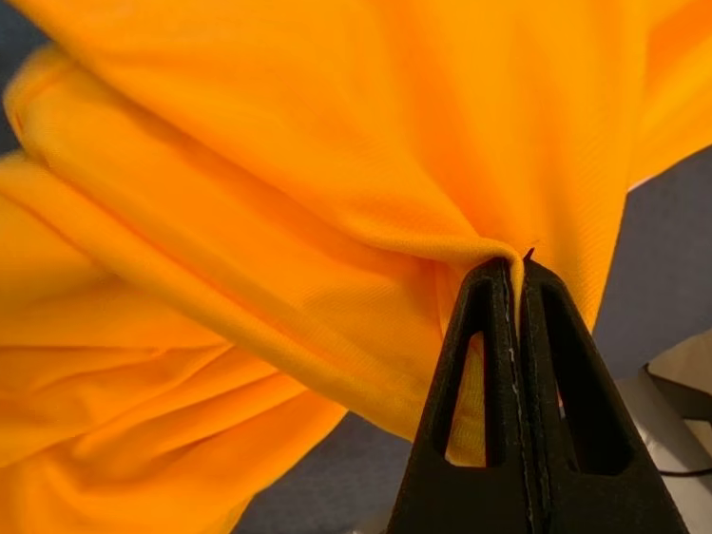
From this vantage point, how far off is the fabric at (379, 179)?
12.9 centimeters
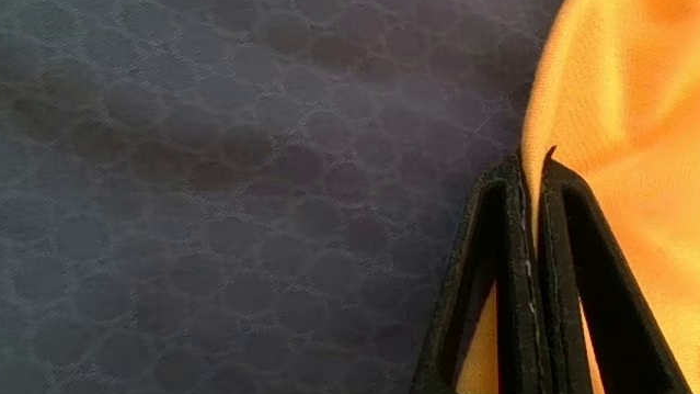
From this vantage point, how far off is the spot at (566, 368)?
8.2 centimeters
